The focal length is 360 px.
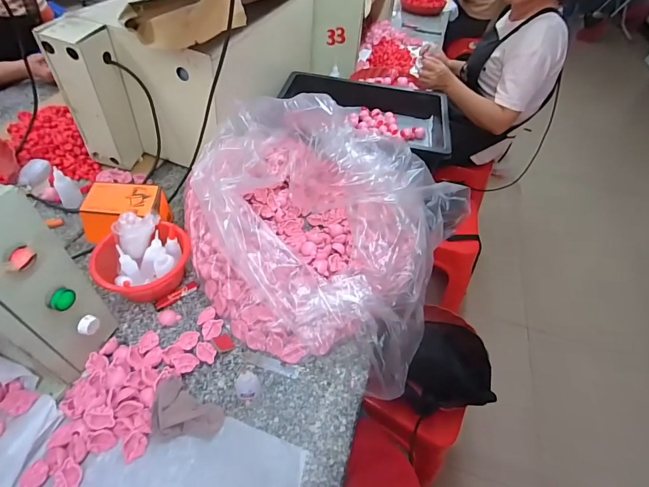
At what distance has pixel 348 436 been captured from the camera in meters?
0.49

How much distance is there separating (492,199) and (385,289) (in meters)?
1.48

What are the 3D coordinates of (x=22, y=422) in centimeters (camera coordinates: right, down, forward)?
(-38.6, 22.9, 45.6)

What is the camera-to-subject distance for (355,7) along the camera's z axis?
1.07 meters

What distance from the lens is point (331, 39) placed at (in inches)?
44.51

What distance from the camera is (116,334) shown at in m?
0.57

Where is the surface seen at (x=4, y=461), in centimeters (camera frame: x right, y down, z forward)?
(-38.7, 26.3, 43.2)

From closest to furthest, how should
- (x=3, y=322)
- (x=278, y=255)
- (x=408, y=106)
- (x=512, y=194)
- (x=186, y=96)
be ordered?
(x=3, y=322), (x=278, y=255), (x=186, y=96), (x=408, y=106), (x=512, y=194)

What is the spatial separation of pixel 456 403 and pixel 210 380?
500 mm

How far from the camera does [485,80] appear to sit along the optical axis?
114.3 cm

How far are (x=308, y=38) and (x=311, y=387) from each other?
105.1cm

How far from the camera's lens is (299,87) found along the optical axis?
3.412ft

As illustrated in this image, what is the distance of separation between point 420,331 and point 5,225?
2.085ft

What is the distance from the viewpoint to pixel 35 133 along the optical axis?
83.3 centimetres

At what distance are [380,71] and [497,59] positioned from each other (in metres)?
0.37

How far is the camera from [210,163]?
62.7 cm

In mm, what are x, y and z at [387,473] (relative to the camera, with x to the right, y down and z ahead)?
(103, 375, 582)

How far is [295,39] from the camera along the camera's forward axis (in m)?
1.13

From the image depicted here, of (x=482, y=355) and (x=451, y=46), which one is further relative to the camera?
(x=451, y=46)

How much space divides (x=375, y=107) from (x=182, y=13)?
0.63m

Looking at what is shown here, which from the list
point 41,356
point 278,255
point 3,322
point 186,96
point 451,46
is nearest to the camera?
point 3,322

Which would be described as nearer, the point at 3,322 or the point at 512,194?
the point at 3,322

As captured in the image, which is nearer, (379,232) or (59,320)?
(59,320)
